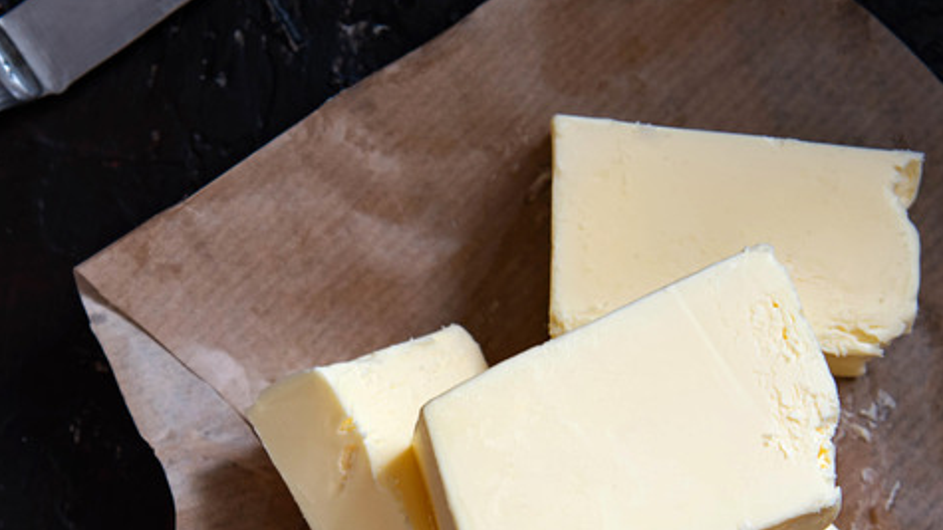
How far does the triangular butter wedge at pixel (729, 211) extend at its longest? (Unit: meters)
0.074 m

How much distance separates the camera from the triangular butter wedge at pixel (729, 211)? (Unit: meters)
0.325 m

